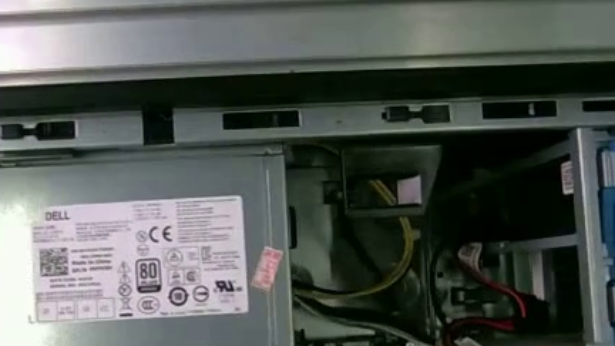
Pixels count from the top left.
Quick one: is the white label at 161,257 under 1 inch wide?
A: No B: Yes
A: No
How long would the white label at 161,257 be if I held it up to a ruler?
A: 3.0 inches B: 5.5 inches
A: 3.0 inches
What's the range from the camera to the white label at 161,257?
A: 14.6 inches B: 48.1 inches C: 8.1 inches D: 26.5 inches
C: 8.1 inches
